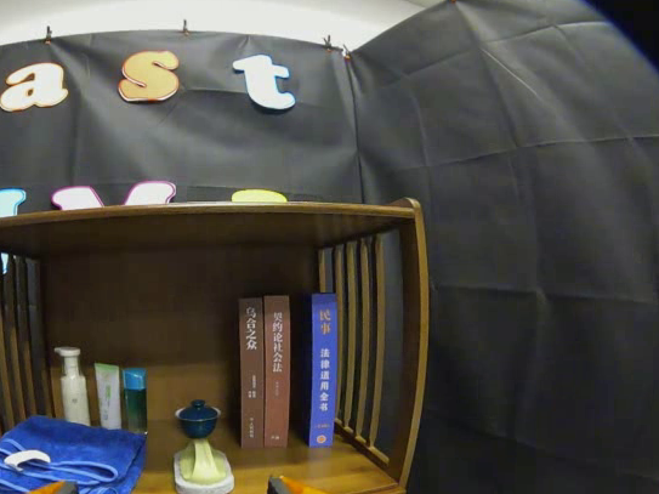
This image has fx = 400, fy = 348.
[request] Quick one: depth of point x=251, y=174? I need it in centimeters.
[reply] Its depth is about 115.7 centimeters.
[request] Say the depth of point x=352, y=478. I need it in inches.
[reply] Its depth is about 17.2 inches.
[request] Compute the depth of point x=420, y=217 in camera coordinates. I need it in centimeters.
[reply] Close to 47.8 centimeters.
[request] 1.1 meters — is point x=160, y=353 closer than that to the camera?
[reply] Yes.
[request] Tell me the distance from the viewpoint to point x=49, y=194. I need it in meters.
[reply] Point x=49, y=194 sits about 0.893 meters away.
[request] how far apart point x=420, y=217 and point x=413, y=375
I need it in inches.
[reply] My estimate is 8.3 inches.
